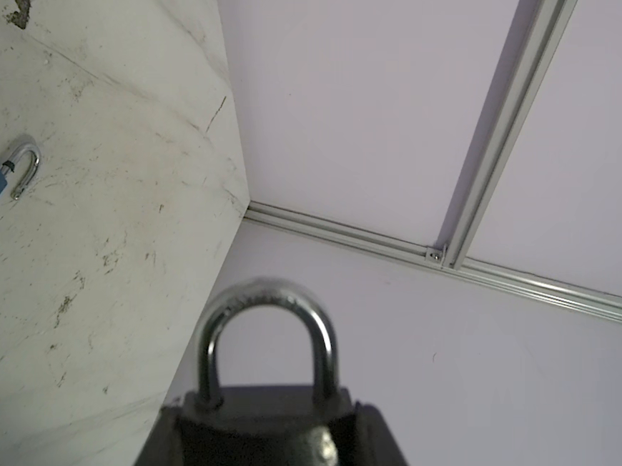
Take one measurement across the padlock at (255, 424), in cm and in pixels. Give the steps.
Real size ~ 3.2 cm
Edge pixels: (180, 423), (354, 426)
Apparent size = sqrt((354 - 180)**2 + (426 - 423)**2) = 174 px
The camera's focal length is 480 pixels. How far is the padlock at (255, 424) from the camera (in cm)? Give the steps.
Depth = focal length * real size / apparent size = 480 * 3.2 / 174 = 8.8 cm
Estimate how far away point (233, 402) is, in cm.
9.3
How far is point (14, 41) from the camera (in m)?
0.333
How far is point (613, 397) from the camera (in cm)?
74.0
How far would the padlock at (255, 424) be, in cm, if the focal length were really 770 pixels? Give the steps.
Depth = focal length * real size / apparent size = 770 * 3.2 / 174 = 14.2 cm
